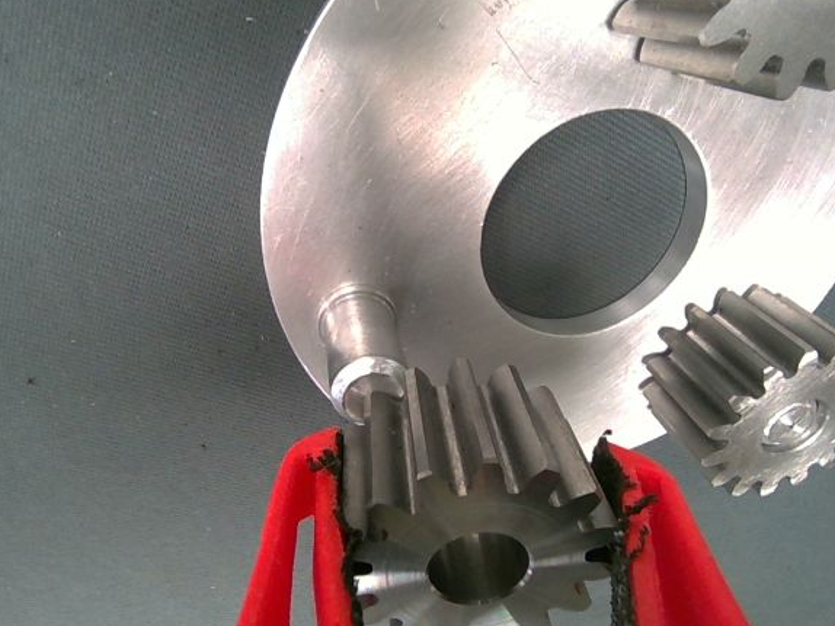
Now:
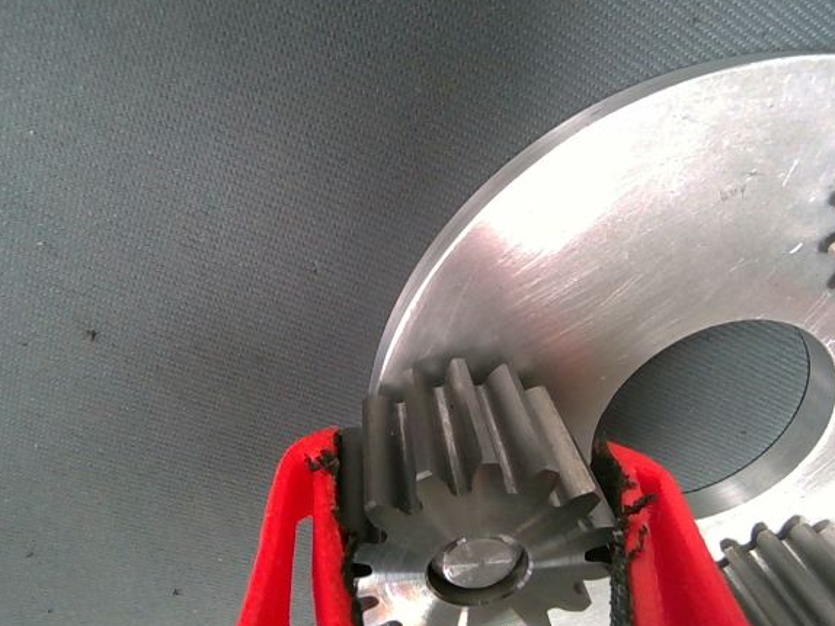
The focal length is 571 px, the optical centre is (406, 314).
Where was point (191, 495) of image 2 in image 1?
[31, 250]
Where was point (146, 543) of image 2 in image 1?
out of view
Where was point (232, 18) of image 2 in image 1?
out of view
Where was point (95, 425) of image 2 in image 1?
out of view
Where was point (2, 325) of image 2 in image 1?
out of view
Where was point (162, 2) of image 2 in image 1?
out of view
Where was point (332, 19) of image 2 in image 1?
out of view
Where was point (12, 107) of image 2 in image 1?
out of view
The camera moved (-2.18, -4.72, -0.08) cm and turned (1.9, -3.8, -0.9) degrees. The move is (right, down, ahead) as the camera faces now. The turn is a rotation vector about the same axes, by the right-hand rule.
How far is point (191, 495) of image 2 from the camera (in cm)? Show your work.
Match in image 1: (31, 250)
Lens distortion: small
With the camera's turn undone = (31, 250) rotated by (-1.9, 3.8, 0.9) degrees = (85, 266)
Shift in y = 266 − 495 = -229 px
Pixels from centre = 266 − 314 = -48 px
Depth = (focal length × move down − pixels from centre × move ahead) / shift = (571 × (-4.72) − (-48) × (-0.08)) / (-229) = (-2695.12 − 3.84) / (-229) = -2698.96 / (-229) = 11.8 cm
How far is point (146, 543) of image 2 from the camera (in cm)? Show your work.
Match in image 1: out of view, so can't triangulate
Depth ≈ 12.1 cm
